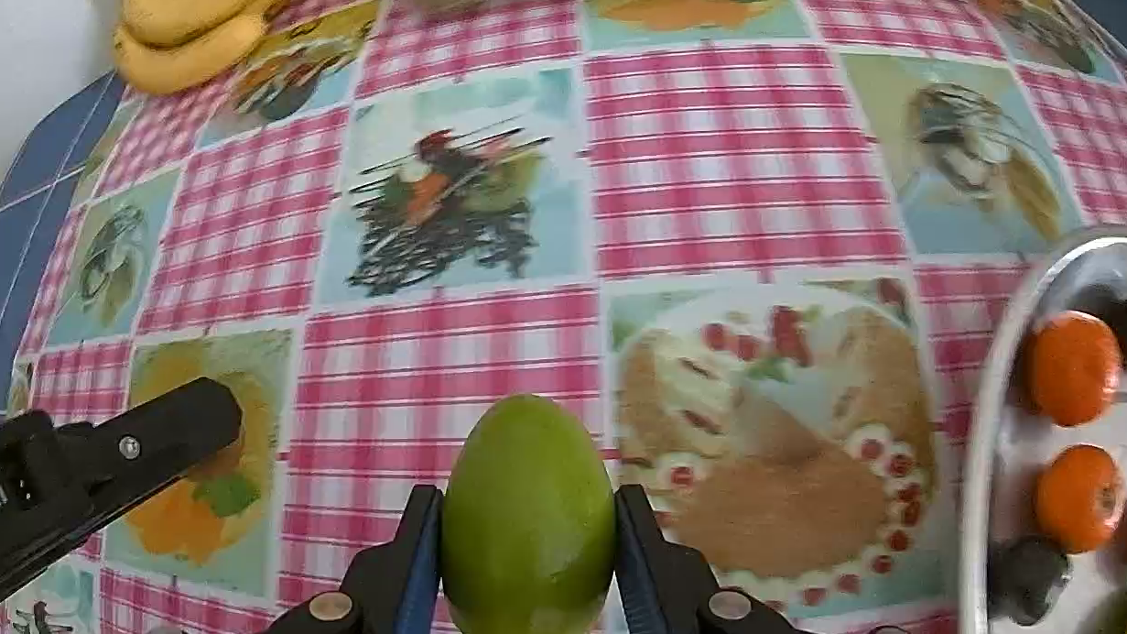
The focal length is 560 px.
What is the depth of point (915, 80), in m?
0.195
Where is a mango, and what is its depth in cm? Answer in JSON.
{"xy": [527, 527], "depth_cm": 9.9}
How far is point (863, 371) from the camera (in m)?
0.165
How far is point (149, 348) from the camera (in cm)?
24.8
